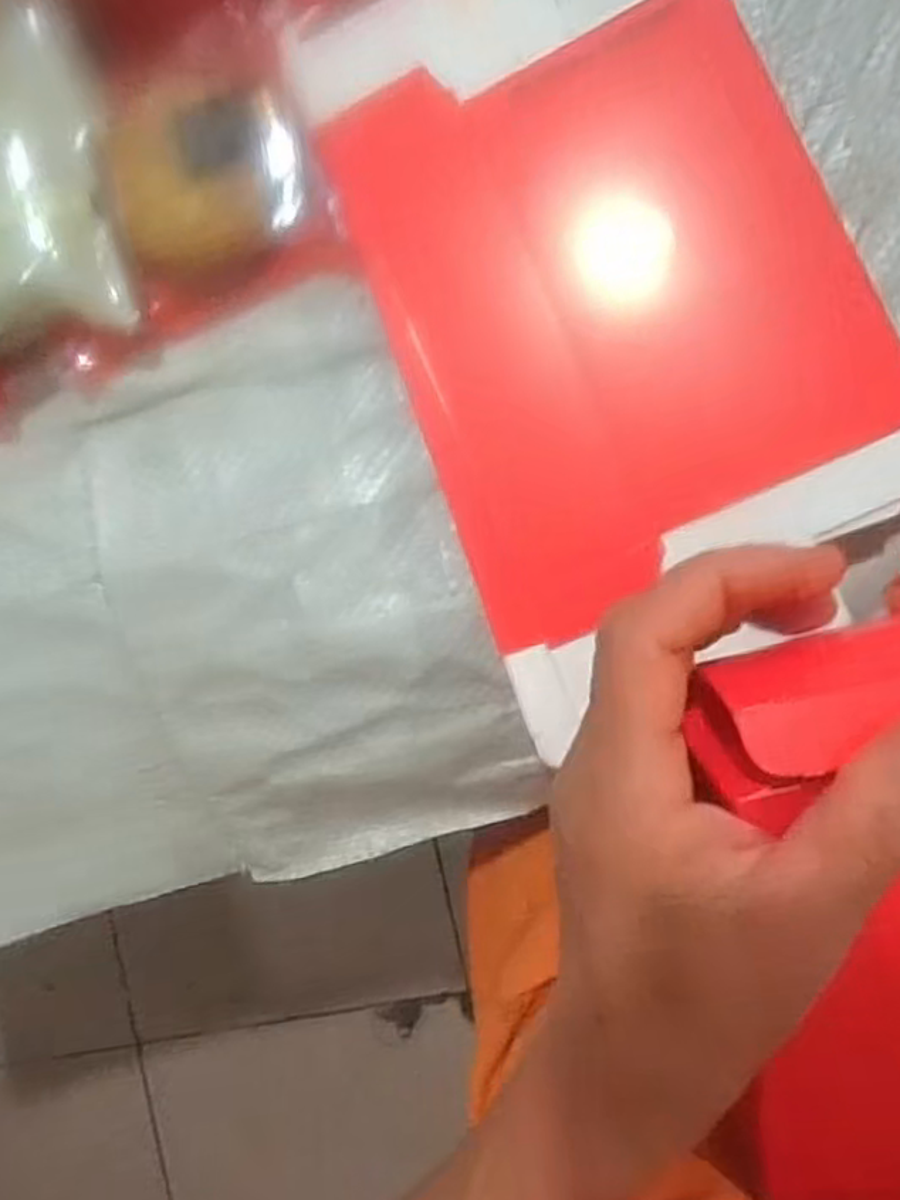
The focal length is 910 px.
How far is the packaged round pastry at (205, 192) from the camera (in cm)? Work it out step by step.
Edges: (102, 177), (310, 177)
Actual size ≈ 7.7 cm
Size in the image = 310 - 102 = 208 px
Distance = focal length · actual size / size in the image = 910 · 7.7 / 208 = 33.7 cm
